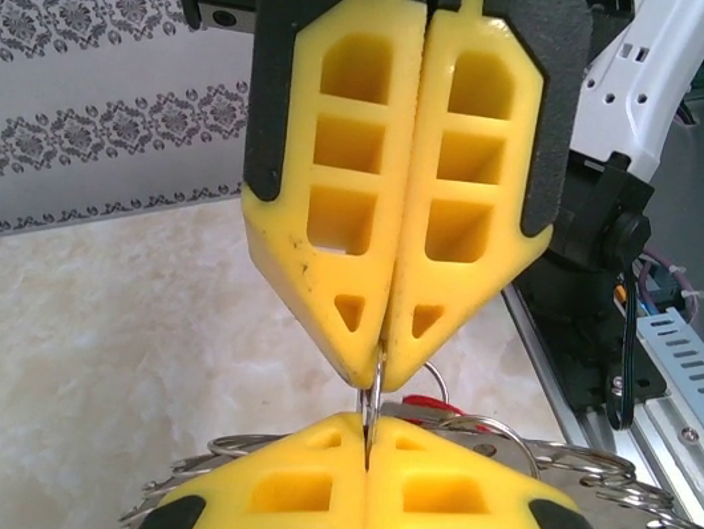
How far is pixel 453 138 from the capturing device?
82mm

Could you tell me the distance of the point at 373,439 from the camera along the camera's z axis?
3.19 inches

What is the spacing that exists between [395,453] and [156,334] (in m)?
0.441

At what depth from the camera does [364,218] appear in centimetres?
8.6

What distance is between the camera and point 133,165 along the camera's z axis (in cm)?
66.2

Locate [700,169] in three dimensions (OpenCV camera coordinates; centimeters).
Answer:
(37.8, -10.3, 55.0)

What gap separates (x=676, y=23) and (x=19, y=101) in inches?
25.48

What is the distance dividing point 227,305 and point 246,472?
0.433m

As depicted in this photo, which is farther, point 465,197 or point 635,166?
point 635,166

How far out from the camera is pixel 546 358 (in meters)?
0.406

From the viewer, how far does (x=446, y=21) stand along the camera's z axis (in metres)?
0.078

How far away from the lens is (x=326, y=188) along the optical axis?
0.264 ft

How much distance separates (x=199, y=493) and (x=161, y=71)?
0.609m

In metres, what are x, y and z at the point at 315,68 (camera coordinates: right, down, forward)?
(-0.005, -0.029, 0.078)

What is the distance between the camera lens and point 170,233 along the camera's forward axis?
58.6 centimetres

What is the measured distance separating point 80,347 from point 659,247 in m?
0.540

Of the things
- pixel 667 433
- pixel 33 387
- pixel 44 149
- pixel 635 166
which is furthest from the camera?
pixel 44 149

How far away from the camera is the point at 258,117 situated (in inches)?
3.09

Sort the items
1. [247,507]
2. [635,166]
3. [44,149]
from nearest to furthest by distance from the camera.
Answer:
[247,507]
[635,166]
[44,149]

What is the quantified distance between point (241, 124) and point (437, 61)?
1.957 feet

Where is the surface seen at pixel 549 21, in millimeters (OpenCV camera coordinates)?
(31, -39, 81)

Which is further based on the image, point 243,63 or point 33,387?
point 243,63
